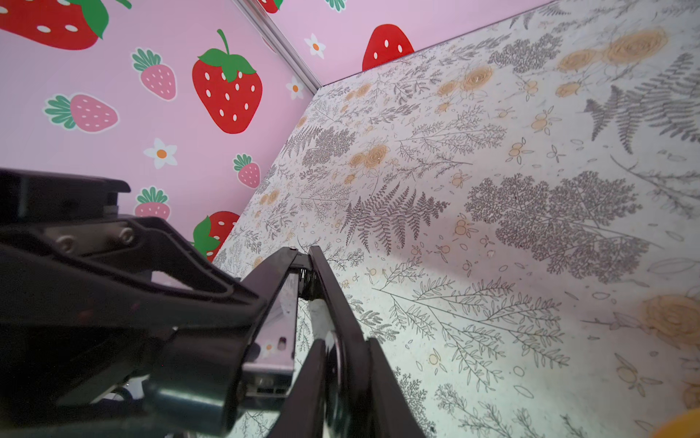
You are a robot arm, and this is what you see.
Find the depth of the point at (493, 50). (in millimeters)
352 millimeters or so.
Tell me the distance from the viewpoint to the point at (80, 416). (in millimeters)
I'd say 75 millimeters.
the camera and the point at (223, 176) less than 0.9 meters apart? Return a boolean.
True
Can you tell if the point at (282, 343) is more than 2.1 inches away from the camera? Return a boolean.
True
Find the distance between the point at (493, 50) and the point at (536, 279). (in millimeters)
Around 316 millimeters.
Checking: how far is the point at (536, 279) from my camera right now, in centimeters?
About 19.6 centimeters.
